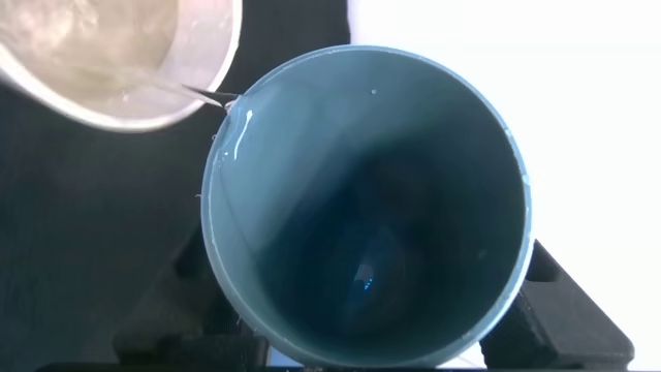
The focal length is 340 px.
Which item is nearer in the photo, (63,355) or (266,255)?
(266,255)

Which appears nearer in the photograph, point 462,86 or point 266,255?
point 462,86

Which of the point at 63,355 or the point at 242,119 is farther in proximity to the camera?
the point at 63,355

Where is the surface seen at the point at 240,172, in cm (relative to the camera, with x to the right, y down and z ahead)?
(-2.3, -0.5, 8.8)

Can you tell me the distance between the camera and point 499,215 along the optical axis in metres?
0.080

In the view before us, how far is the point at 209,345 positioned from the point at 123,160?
0.177 meters

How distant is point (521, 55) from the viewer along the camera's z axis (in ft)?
1.282

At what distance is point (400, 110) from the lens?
9.6 centimetres

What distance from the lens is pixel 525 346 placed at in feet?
0.233

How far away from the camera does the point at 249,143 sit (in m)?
0.087

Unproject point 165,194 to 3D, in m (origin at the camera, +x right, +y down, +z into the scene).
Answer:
(-0.114, 0.003, 0.234)

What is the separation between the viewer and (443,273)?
10.9 cm

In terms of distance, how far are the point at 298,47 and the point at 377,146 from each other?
0.234 m

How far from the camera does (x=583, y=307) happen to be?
7.2cm

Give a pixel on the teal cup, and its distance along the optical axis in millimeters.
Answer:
(367,207), 133 millimeters

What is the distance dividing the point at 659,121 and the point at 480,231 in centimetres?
47.8

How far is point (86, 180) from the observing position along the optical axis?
18.7 cm

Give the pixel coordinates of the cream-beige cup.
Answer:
(103, 52)

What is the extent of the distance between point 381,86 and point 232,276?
0.061m
